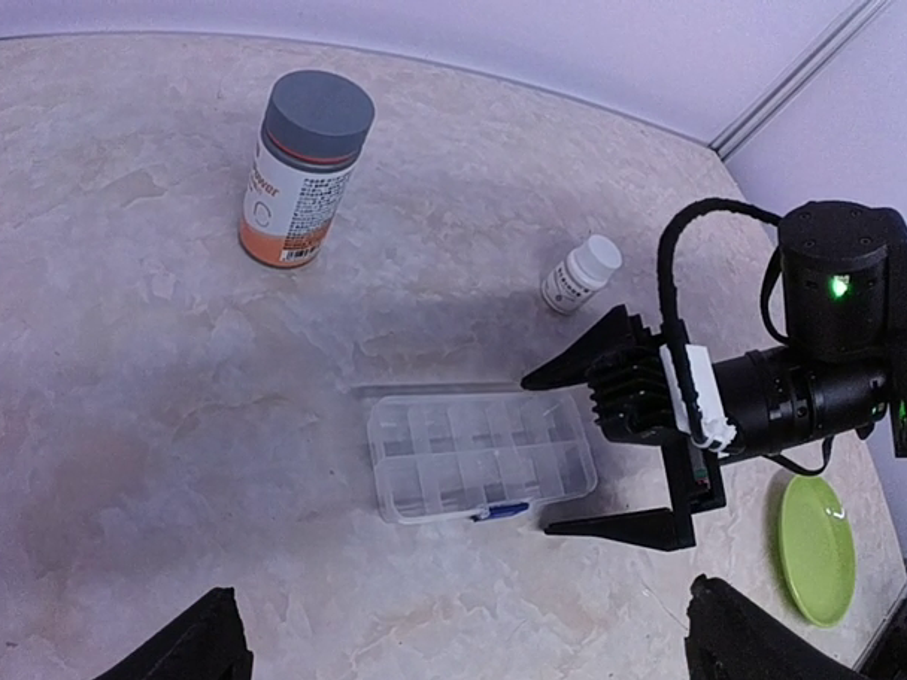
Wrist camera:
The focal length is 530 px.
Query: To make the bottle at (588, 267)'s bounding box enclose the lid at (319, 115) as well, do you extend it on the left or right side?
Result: left
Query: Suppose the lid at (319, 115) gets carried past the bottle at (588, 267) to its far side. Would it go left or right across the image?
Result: right
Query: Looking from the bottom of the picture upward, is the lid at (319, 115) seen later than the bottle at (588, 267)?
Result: yes
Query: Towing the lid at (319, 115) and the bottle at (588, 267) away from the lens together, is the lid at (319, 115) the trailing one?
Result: yes
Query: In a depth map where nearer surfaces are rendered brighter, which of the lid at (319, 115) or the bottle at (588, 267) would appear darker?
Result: the bottle
